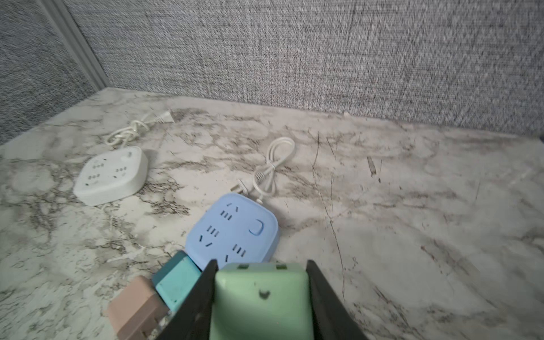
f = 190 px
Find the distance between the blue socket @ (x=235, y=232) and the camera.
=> 23.6 centimetres
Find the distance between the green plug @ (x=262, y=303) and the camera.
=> 7.4 centimetres
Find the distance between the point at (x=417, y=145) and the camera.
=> 36.1 centimetres
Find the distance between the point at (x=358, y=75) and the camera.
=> 42.6 centimetres
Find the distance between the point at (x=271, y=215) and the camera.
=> 25.0 centimetres
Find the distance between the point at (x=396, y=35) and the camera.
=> 36.5 centimetres
